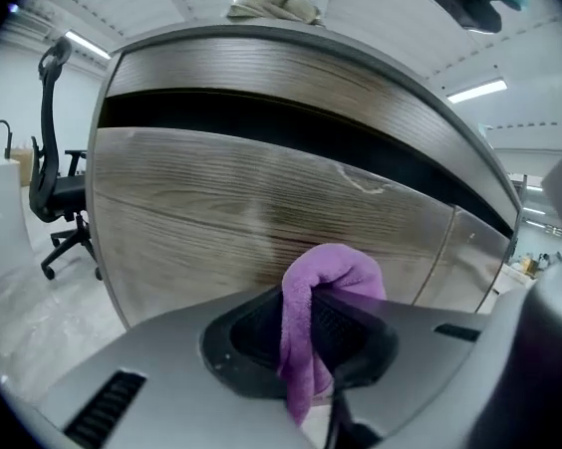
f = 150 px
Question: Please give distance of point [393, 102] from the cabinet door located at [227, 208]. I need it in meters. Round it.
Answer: 0.14

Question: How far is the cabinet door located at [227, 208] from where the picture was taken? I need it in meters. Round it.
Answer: 0.10

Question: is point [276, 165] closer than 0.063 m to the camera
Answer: No.

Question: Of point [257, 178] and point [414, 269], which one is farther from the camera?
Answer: point [414, 269]

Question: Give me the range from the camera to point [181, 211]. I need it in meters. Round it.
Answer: 0.10

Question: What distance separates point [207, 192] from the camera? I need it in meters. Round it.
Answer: 0.09

